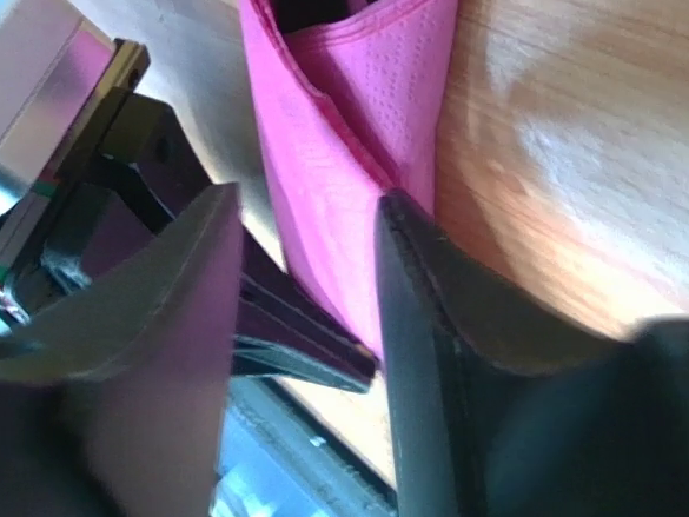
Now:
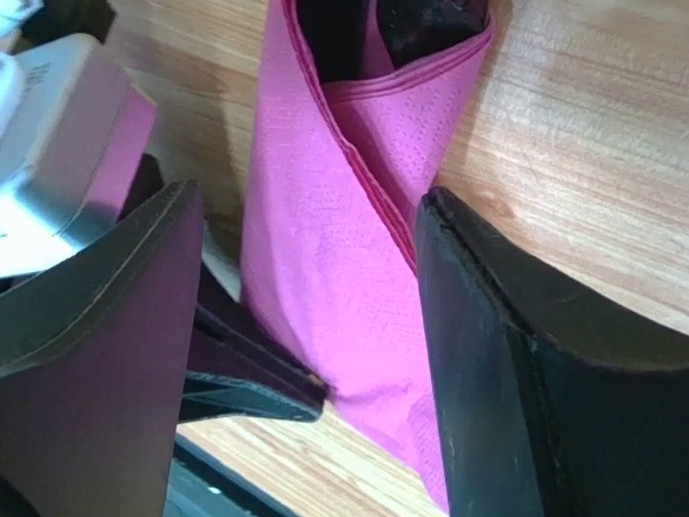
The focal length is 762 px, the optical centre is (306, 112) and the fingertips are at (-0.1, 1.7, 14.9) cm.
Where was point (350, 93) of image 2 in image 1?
[314, 40]
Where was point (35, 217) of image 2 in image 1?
out of view
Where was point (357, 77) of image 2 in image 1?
[327, 20]
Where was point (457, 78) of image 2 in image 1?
[421, 23]
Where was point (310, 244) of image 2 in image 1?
[318, 206]
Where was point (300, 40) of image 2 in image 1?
out of view
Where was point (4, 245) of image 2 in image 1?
out of view
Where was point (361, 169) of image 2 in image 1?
[337, 125]
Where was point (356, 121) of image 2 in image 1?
[326, 72]
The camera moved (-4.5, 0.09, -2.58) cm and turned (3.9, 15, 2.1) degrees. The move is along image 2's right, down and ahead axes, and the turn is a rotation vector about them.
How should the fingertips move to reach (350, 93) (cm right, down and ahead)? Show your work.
Same point in image 1: (314, 40)
Lens distortion: small
Without the rotation = (314, 40) rotated by (-3.9, -15, -2.1) degrees = (109, 94)
Parallax in x = 109 − 350 = -241 px
Pixels from centre = 109 − 306 = -197 px
Depth = (focal length × move right − pixels from centre × move ahead) / parallax = (762 × (-4.5) − (-197) × (-2.58)) / (-241) = (-3429 − 508.26) / (-241) = -3937.26 / (-241) = 16.3 cm
Right of the camera = (x − centre x) × depth / focal length = (350 − 306) × 16.3 / 762 = 0.9 cm
Down from the camera = (y − centre y) × depth / focal length = (93 − 112) × 16.3 / 762 = -0.4 cm
Offset = (right, down, depth) − fingertips = (0.9, -0.4, 16.3) − (-0.1, 1.7, 14.9) = (1.0, -2.1, 1.4) cm
Between the fingers? no
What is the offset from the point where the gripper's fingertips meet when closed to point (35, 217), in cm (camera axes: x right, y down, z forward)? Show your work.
Same point in image 1: out of view, so can't triangulate
Estimated depth ≈ 13.6 cm
Right of the camera = (x − centre x) × depth / focal length = (35 − 306) × 13.6 / 762 = -4.8 cm
Down from the camera = (y − centre y) × depth / focal length = (217 − 112) × 13.6 / 762 = 1.9 cm
Offset = (right, down, depth) − fingertips = (-4.8, 1.9, 13.6) − (-0.1, 1.7, 14.9) = (-4.7, 0.2, -1.3) cm
Between the fingers? maybe
